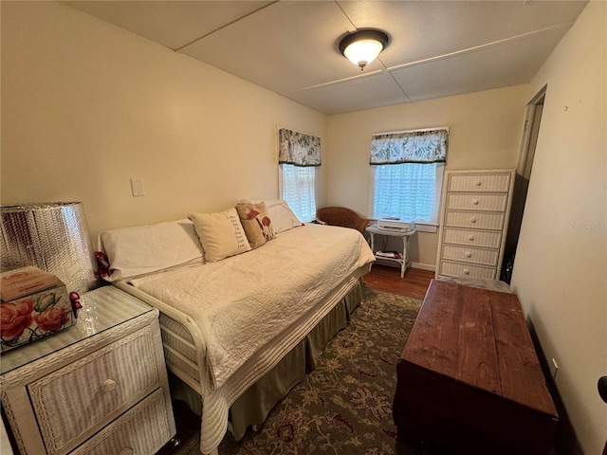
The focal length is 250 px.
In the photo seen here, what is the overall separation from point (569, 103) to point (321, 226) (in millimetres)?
2139

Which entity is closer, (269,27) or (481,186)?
(269,27)

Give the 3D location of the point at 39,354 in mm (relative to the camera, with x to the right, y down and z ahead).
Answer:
(-917, 440, 858)

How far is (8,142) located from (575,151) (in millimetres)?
2974

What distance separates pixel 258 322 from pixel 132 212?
1.28 metres

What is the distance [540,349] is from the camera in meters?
1.45

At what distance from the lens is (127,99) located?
5.53ft

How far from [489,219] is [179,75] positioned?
3.26 m

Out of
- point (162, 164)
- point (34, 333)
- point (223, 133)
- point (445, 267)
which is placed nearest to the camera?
point (34, 333)

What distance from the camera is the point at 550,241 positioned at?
1.49m

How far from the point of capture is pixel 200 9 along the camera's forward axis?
145 centimetres

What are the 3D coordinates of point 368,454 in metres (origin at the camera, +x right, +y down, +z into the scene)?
(0.32, 1.11, 1.21)

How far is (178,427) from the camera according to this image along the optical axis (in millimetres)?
1367

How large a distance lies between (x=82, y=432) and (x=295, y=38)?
241cm

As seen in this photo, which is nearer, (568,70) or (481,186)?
(568,70)

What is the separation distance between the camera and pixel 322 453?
4.00ft

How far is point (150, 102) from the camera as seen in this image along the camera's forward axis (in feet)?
5.94

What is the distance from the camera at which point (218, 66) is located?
221 centimetres

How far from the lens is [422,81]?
2549 millimetres

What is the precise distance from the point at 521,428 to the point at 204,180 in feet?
8.12

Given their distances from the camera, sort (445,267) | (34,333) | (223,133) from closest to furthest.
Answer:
(34,333), (223,133), (445,267)

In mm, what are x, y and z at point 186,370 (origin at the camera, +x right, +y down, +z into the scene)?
(-537, 655, 1135)

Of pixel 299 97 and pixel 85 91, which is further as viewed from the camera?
pixel 299 97
